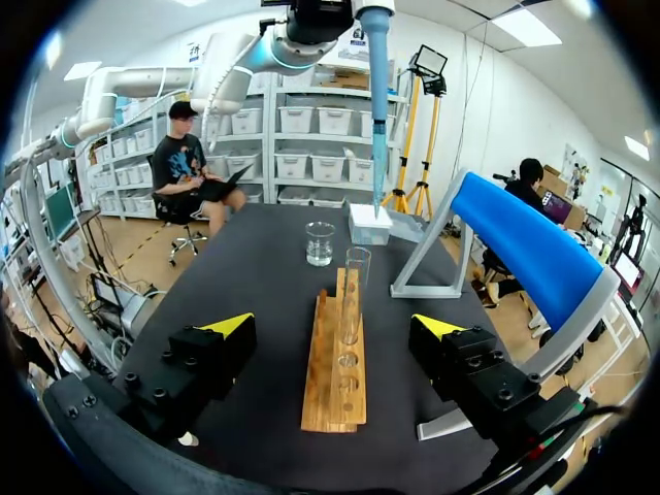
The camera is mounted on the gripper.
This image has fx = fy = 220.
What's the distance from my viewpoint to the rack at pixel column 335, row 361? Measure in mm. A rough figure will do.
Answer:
209 millimetres.
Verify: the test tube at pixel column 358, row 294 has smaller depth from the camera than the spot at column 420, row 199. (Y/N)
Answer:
Y.
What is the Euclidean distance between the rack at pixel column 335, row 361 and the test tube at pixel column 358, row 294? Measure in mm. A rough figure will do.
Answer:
85 millimetres.
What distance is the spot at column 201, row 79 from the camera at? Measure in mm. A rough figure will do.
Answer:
222 millimetres.
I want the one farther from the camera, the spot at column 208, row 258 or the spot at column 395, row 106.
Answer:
The spot at column 395, row 106.
